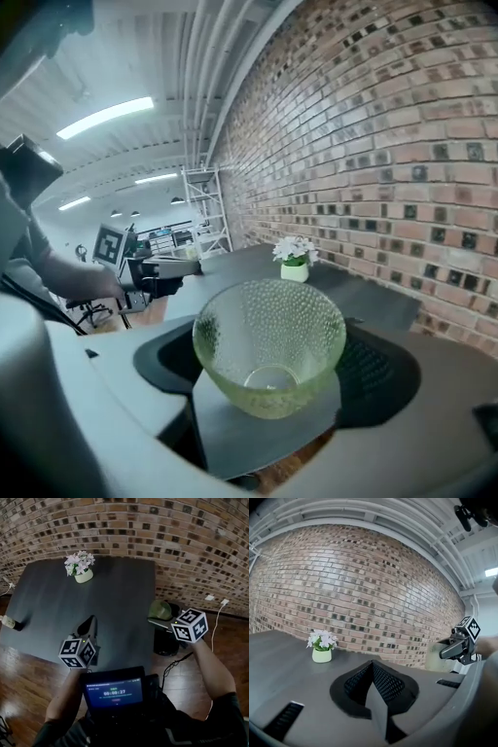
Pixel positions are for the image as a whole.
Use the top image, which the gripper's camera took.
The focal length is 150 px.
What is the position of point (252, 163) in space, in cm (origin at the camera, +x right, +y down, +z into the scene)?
(1.6, -77.3, 122.1)

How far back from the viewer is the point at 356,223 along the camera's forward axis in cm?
49.6

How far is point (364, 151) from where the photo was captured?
1.210ft

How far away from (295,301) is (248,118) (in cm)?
154.8

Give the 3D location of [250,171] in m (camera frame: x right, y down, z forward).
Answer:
(0.001, -0.744, 1.295)

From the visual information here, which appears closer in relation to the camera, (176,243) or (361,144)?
(361,144)

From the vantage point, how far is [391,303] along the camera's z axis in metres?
0.344

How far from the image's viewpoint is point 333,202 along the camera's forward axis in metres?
0.577

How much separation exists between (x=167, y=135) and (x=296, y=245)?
12.271 ft

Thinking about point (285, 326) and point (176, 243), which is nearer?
point (285, 326)

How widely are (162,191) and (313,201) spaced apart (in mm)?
5007

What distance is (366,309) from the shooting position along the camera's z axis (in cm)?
36.9

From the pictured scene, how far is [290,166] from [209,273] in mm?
820

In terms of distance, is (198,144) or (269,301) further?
(198,144)

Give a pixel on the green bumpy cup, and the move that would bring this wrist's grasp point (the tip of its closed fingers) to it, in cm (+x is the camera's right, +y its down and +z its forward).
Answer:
(270, 325), offset (0.6, 0.2, -1.6)

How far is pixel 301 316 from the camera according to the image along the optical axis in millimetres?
85

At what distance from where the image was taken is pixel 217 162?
98.25 inches

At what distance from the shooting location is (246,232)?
187.6 centimetres
